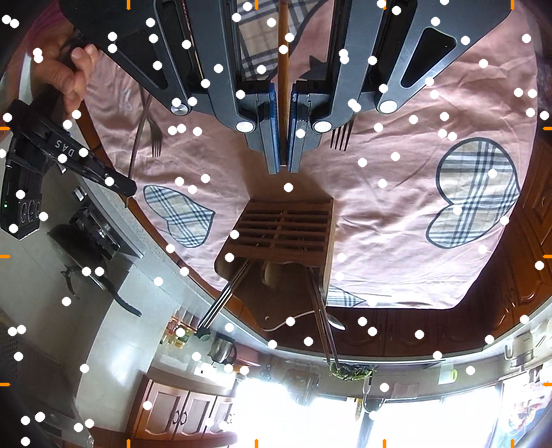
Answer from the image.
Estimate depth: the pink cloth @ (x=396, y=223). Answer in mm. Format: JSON {"estimate_mm": 296}
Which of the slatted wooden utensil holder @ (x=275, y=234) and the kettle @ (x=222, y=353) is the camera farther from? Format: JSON {"estimate": "kettle"}
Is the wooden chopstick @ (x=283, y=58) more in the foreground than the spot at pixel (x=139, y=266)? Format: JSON {"estimate": true}
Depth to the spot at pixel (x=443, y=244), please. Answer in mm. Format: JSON {"estimate_mm": 296}
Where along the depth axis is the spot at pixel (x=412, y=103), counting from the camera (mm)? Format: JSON {"estimate_mm": 172}
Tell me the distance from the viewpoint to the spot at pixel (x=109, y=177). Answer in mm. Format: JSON {"estimate_mm": 148}
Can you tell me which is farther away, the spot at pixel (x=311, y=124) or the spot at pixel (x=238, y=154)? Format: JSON {"estimate": "spot at pixel (x=238, y=154)"}
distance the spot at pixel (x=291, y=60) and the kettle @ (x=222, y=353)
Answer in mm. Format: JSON {"estimate_mm": 1605}
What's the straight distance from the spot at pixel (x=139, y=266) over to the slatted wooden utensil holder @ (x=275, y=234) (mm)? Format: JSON {"estimate_mm": 763}
